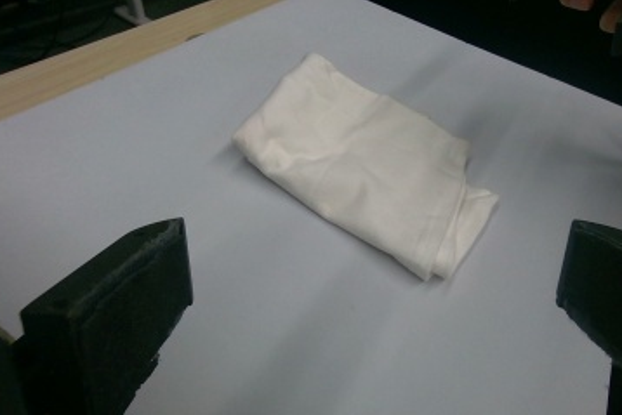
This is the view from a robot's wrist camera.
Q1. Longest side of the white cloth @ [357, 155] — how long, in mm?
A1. 211 mm.

